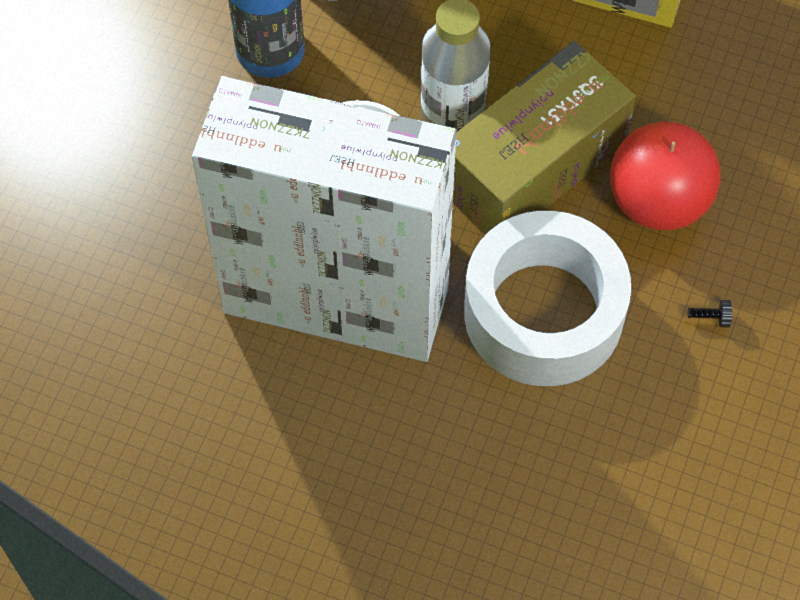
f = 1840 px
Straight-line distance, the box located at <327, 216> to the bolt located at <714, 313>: 0.32 meters.
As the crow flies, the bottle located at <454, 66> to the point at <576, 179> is 0.13 meters.
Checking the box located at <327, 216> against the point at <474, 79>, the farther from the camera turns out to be the point at <474, 79>.
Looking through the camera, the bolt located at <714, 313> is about 1.29 meters away.
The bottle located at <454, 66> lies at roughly 1.29 meters from the camera.
